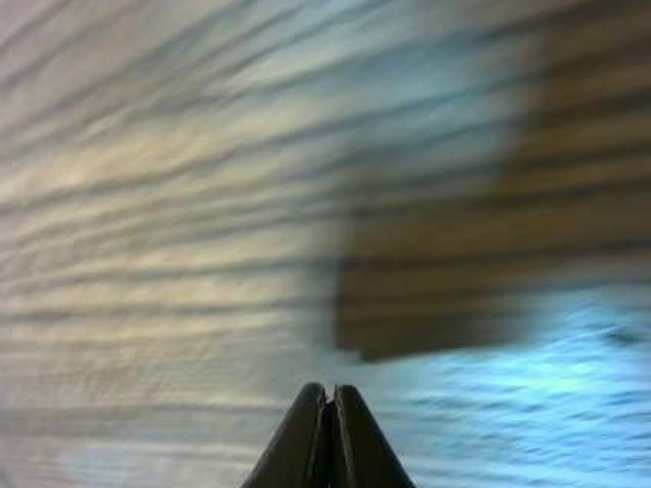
Operator: How far away from the viewer does the spot at <553, 275> sit?
Robot: 85 millimeters
Operator: What is the distance between the camera and the spot at <398, 56>?
Robot: 78 millimeters
Operator: the camera and the spot at <200, 211> less than 140 millimeters apart?
Robot: Yep
Operator: Give the 3D distance separating the spot at <553, 275> and the spot at <462, 28>.
Robot: 43 millimeters
Operator: How far from the camera would you say the spot at <358, 425> is?
Robot: 75 millimeters
Operator: So how far away from us is the spot at <462, 28> in this picture?
Robot: 74 millimeters
